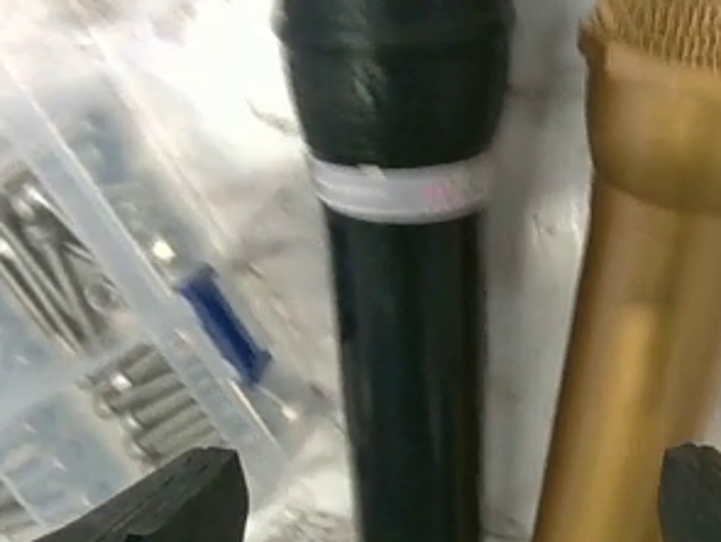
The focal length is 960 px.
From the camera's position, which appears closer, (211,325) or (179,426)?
(211,325)

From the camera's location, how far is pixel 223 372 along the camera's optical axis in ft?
0.69

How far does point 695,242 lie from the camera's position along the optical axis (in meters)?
0.17

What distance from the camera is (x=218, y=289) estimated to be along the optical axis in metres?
0.21

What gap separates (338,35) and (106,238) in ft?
0.23

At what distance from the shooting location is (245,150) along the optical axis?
0.766 ft

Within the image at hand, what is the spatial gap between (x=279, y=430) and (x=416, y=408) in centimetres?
5.8

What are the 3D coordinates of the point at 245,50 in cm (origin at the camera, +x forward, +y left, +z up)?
(22.5, 2.5, 4.9)

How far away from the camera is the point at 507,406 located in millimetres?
234

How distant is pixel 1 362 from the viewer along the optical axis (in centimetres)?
27.1

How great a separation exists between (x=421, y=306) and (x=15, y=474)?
6.11 inches

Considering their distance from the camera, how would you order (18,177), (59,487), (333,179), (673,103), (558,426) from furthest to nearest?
1. (59,487)
2. (18,177)
3. (558,426)
4. (333,179)
5. (673,103)

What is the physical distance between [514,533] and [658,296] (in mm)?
100

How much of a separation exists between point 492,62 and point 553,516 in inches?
4.05

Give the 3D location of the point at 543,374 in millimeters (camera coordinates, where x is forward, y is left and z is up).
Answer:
(228, -44, -25)

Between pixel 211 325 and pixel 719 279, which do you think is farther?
pixel 211 325

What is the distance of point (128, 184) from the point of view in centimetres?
23.8

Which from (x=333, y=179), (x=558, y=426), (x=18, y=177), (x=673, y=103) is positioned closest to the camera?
(x=673, y=103)

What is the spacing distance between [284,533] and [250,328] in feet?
0.27

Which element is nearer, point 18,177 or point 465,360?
point 465,360

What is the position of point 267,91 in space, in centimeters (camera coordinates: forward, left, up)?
(22.6, 2.0, 4.0)

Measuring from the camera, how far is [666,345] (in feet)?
0.58

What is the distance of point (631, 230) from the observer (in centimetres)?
16.9
